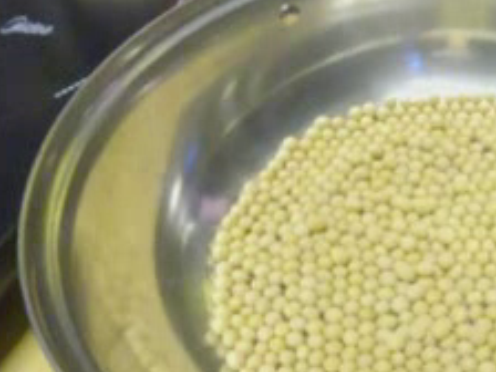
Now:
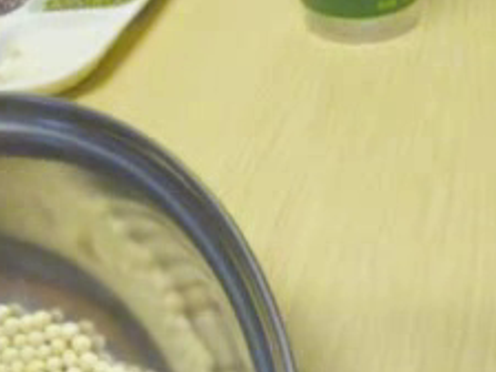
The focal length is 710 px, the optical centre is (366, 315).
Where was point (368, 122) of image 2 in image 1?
out of view
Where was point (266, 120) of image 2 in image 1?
out of view
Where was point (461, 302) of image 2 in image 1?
out of view
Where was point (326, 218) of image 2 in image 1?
out of view
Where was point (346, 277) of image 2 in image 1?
out of view
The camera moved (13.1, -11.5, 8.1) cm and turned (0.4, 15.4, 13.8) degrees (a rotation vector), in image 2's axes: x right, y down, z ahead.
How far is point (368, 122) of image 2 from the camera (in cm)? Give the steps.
Match in image 1: out of view, so can't triangulate
Estimated depth ≈ 29.8 cm
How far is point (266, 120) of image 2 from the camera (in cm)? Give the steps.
Match in image 1: out of view, so can't triangulate
Estimated depth ≈ 30.3 cm
